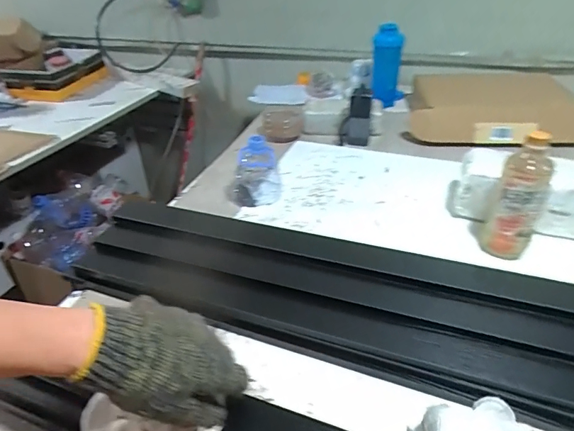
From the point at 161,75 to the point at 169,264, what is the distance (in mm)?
1369

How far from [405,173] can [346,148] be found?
171 mm

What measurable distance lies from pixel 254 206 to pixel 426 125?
502 millimetres

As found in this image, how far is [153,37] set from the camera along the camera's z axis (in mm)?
1846

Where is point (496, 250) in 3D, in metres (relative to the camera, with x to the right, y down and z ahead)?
(0.342, 0.057, 0.680)

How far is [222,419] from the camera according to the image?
35.3cm

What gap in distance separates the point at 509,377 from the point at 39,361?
0.461m

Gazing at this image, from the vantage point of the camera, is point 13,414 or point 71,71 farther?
point 71,71

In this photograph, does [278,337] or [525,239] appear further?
[525,239]

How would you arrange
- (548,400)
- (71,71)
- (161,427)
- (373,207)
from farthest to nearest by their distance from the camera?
(71,71)
(373,207)
(548,400)
(161,427)

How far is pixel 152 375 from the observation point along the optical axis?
30.0 cm

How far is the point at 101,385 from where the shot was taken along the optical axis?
288 mm

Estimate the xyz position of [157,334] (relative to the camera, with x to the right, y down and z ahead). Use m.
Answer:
(-0.097, 0.089, 0.313)

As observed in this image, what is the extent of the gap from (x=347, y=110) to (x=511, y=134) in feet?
1.271

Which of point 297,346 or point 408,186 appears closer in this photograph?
point 297,346

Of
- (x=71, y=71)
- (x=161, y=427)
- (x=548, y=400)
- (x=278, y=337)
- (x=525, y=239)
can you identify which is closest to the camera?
(x=161, y=427)

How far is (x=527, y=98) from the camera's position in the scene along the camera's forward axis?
1119 mm

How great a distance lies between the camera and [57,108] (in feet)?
5.199

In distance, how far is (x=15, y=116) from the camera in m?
1.510

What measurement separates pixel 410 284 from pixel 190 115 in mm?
1388

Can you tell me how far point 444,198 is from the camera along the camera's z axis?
0.817 meters

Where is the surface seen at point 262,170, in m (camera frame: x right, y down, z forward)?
(-0.049, -0.090, 0.830)

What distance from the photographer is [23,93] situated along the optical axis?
64.57 inches
